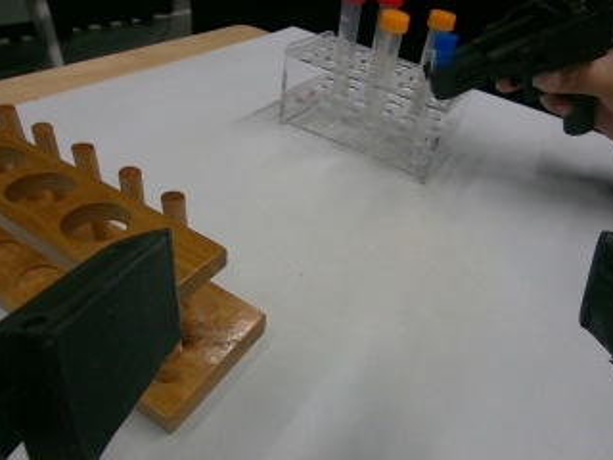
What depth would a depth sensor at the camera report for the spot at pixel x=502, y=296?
The distance from the camera to the spot at pixel x=502, y=296 is 266 millimeters.
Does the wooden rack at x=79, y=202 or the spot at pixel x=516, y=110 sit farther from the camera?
Of the two, the wooden rack at x=79, y=202 and the spot at pixel x=516, y=110, the farther is the spot at pixel x=516, y=110.
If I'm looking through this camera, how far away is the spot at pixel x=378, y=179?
In camera coordinates, the spot at pixel x=378, y=179 has a depth of 356 millimeters.
